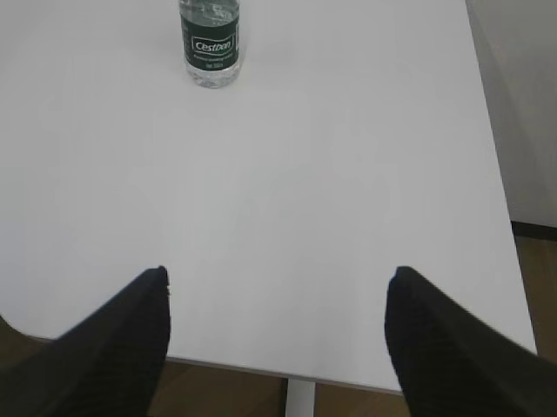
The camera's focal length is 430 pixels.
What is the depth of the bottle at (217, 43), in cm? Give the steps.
Real size ≈ 5.9 cm
Endpoints: (182, 44), (238, 43)
Apparent size = √((238 - 182)² + (44 - 43)²) = 56 px
Distance from the camera = focal length × real size / apparent size = 430 × 5.9 / 56 = 45.3 cm
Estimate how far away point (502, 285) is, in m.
0.373
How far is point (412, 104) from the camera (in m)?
0.496
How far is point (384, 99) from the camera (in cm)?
49.9
